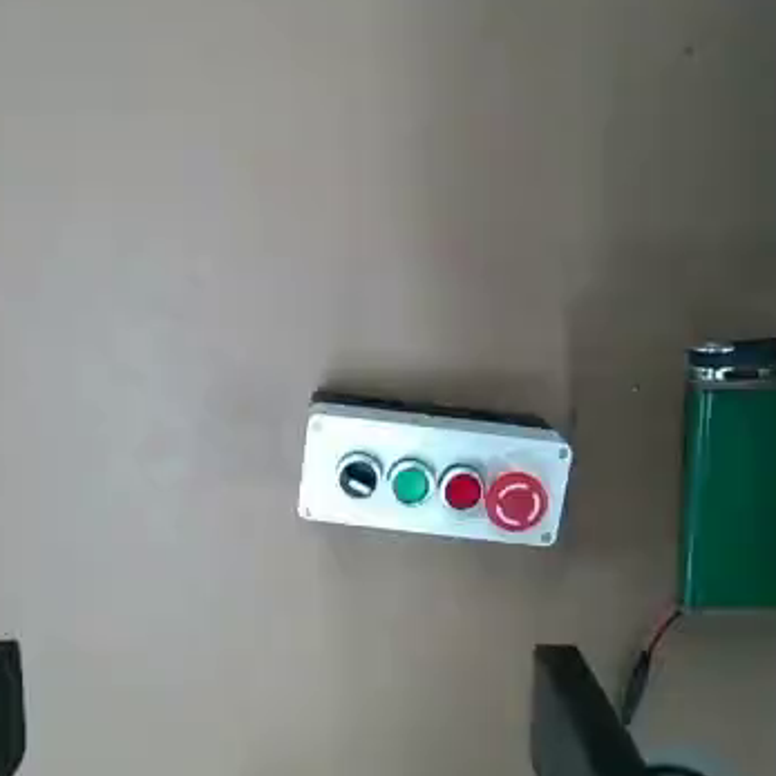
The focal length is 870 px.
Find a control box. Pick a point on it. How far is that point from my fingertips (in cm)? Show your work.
Where the fingertips would meet: at (284, 658), depth ≈ 15.6 cm
Control box: at (399, 466), depth ≈ 55.2 cm
Ahead = object depth - fingertip depth = 55.2 - 15.6 = 39.6 cm
Right of the fingertips ≈ 5.2 cm
Down from the fingertips ≈ 0.6 cm
Straight-line distance = √(ahead² + right² + down²) = √(39.6² + 5.2² + 0.6²) = 39.9 cm
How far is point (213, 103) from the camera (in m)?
0.574
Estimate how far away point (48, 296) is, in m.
0.599
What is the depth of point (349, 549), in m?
0.640
